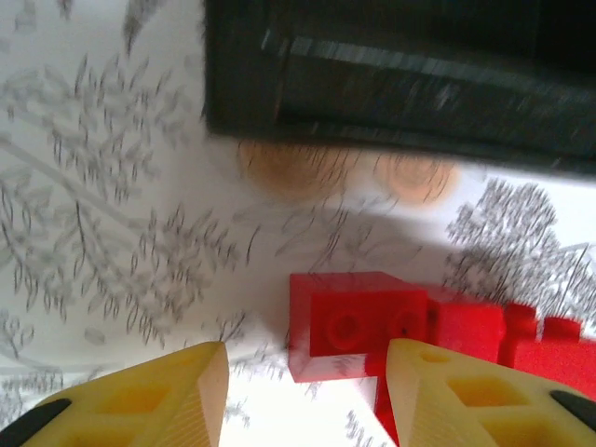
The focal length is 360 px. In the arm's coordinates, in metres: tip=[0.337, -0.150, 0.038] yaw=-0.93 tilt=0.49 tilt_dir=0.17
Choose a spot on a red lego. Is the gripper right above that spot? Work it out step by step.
Red lego: at (358, 326)
Going straight down, the gripper lands at: (308, 356)
Gap right in the image ≈ 0.013 m
Gap up in the image ≈ 0.008 m
Image right, in the arm's axes = (cos(yaw), sin(yaw)) = (cos(-0.93), sin(-0.93)) = (0.598, -0.802)
Image up, in the arm's axes = (-sin(yaw), cos(yaw)) = (0.802, 0.598)
Move = gap right × image right + gap up × image up = 0.013 × (0.598, -0.802) + 0.008 × (0.802, 0.598) = (0.014, -0.006) m
Target = tip + move = (0.337, -0.150) + (0.014, -0.006) = (0.351, -0.156) m
Distance to move = √(0.014² + (-0.006)²) = 0.015 m
Lined up (within 0.02 m)? 0.015 < 0.02, so yes
